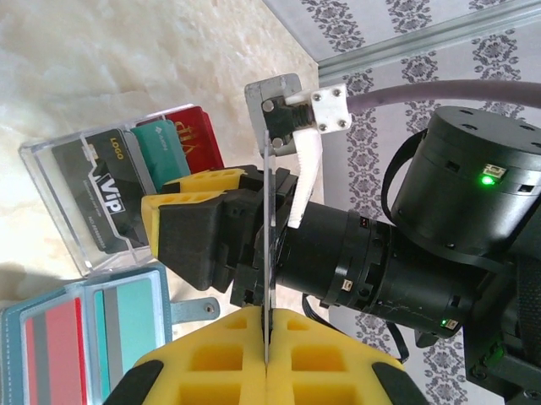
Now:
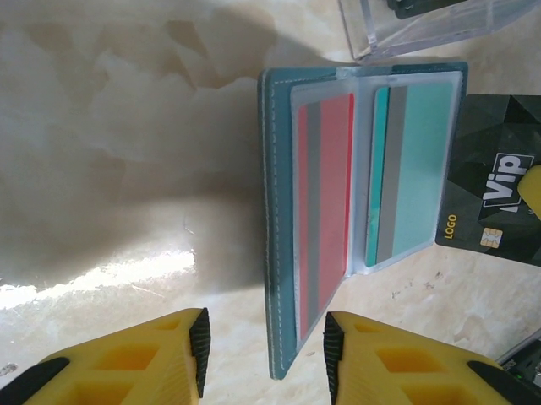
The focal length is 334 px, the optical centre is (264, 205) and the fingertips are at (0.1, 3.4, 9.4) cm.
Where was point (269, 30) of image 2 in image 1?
[20, 272]
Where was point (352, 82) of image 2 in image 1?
[77, 291]
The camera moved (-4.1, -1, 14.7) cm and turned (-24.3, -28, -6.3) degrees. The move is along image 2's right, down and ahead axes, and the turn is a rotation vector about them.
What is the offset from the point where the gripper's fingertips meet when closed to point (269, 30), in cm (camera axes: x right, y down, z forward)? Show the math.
In image 1: (20, 272)
Lens distortion: small
Corrected for the turn = (20, 272) rotated by (24.3, 28, 6.3) degrees = (218, 112)
Shift in y = 112 − 30 = 82 px
Pixels from centre = 112 − 205 = -93 px
Depth = (focal length × move down − pixels from centre × move ahead) ÷ shift = (334 × (-1) − (-93) × 14.7) ÷ 82 = (-334 − (-1367.1)) ÷ 82 = 1033.1 ÷ 82 = 12.6 cm
Right of the camera = (x − centre x) × depth ÷ focal length = (269 − 264) × 12.6 ÷ 334 = 0.2 cm
Down from the camera = (y − centre y) × depth ÷ focal length = (30 − 205) × 12.6 ÷ 334 = -6.6 cm
Offset = (right, down, depth) − fingertips = (0.2, -6.6, 12.6) − (0.1, 3.4, 9.4) = (0.1, -10.0, 3.2) cm
Between the fingers? no
